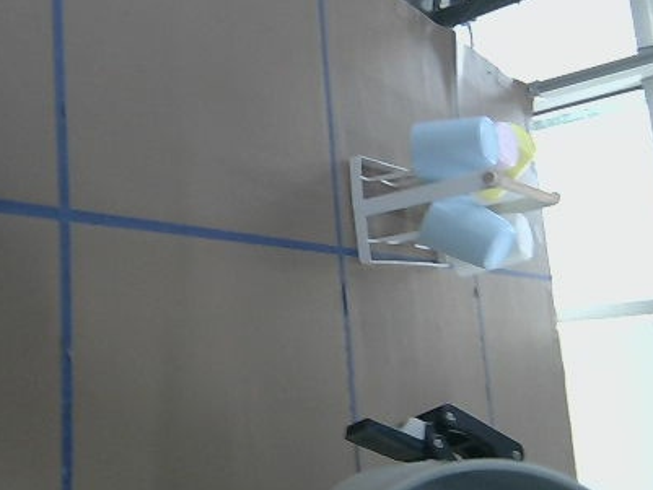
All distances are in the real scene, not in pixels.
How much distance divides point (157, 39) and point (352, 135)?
0.337 meters

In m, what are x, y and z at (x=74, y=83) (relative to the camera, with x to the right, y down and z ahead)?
(-0.196, -0.126, 0.572)

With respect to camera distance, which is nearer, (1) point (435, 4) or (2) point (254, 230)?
(2) point (254, 230)

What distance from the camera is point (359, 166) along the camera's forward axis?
3.049 ft

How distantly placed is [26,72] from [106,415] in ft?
0.855

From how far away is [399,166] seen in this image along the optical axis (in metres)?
1.029

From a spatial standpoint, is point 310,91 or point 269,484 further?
point 310,91

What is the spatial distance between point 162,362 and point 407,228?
0.503 meters

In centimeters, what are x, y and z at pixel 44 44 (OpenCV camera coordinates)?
(-21.3, -15.2, 55.4)

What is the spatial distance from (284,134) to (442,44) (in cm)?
53.3

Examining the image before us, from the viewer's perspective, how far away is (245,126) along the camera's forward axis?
2.481ft

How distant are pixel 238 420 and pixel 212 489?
0.066 metres

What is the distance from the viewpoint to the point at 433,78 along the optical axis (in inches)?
47.11

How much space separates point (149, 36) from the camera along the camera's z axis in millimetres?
655

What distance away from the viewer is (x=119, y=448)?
1.829 ft

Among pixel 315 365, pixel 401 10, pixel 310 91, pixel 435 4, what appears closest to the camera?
pixel 315 365

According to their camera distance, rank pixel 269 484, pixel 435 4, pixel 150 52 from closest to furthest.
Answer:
pixel 150 52 → pixel 269 484 → pixel 435 4

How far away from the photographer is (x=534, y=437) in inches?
52.15

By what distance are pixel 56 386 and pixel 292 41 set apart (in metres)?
0.497

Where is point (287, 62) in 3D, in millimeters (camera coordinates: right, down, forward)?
(-44, -204, 843)

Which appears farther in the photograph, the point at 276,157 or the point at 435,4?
the point at 435,4

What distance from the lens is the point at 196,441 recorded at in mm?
629

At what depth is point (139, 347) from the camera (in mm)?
589
